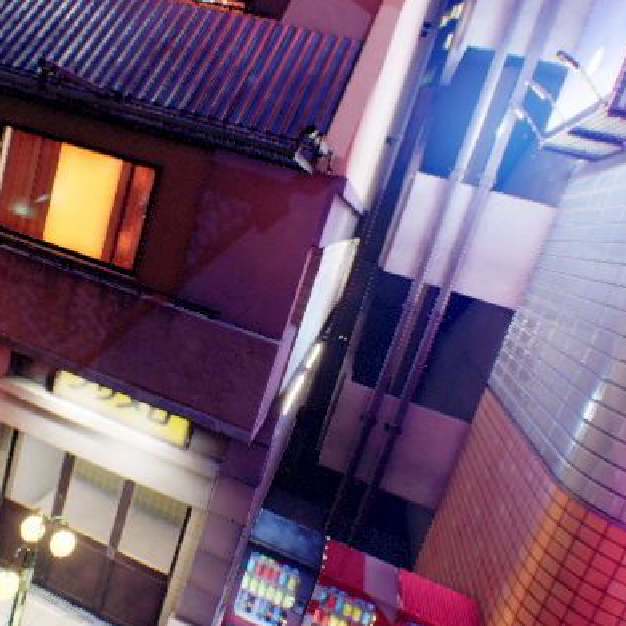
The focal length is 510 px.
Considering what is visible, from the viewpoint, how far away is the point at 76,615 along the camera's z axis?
755cm

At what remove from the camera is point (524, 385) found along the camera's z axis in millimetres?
9136

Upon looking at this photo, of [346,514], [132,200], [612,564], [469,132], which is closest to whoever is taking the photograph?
[612,564]

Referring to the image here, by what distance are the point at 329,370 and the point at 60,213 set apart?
12.5 metres

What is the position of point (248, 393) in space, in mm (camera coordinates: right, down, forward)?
(-748, 877, 5658)

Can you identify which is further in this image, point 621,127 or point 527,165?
point 527,165

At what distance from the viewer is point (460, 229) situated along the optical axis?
35.5 feet

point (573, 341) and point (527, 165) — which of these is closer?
point (573, 341)

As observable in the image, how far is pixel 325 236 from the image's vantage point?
19.1ft

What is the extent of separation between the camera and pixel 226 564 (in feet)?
23.1

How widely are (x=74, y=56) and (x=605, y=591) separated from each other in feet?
28.6

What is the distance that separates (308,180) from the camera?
5.36m

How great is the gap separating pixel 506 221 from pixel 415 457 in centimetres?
524

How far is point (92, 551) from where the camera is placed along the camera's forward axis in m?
7.53

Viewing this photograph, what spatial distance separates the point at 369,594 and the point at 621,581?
9.82ft

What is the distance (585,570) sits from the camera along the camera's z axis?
6551mm

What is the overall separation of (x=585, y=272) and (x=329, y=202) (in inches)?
189

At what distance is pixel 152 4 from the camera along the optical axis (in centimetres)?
610

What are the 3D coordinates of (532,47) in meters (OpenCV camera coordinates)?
(3.85, -4.82, 9.82)

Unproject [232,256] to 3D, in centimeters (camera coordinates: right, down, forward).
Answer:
(-92, -63, 557)

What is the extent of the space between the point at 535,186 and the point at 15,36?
11061 millimetres

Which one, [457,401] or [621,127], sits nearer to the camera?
[621,127]

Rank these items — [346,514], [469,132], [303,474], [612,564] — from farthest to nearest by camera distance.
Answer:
[303,474], [346,514], [469,132], [612,564]
